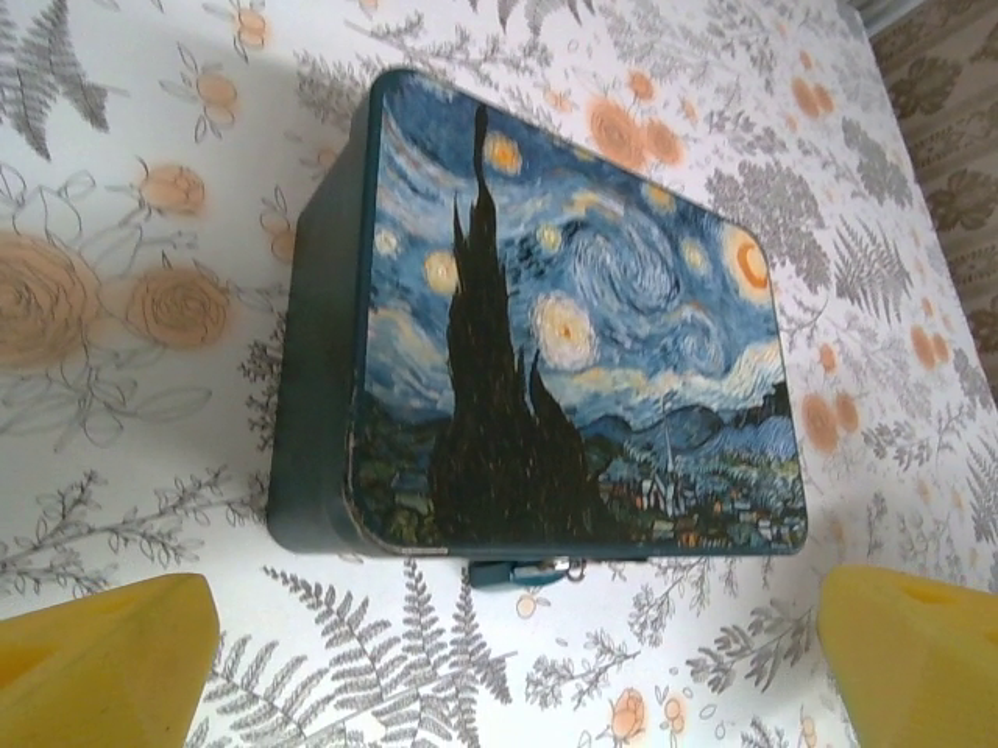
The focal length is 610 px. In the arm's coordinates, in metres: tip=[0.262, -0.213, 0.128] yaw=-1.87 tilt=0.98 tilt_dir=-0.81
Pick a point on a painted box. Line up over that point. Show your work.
Painted box: pixel (535, 359)
Going straight down, the gripper lands at: (291, 602)
Offset right in the picture ≈ 0.036 m
Offset up in the picture ≈ 0.061 m
Picture right, in the arm's axes = (cos(yaw), sin(yaw)) = (cos(-1.87), sin(-1.87)) = (-0.295, -0.956)
Picture up, in the arm's axes = (-sin(yaw), cos(yaw)) = (0.956, -0.295)
Move = offset right × picture right + offset up × picture up = 0.036 × (-0.295, -0.956) + 0.061 × (0.956, -0.295) = (0.048, -0.052) m
Target = tip + move = (0.262, -0.213) + (0.048, -0.052) = (0.310, -0.265) m
Distance to move = √(0.048² + (-0.052)²) = 0.071 m
Lined up already (within 0.02 m)? 0.071 ≥ 0.02, so no
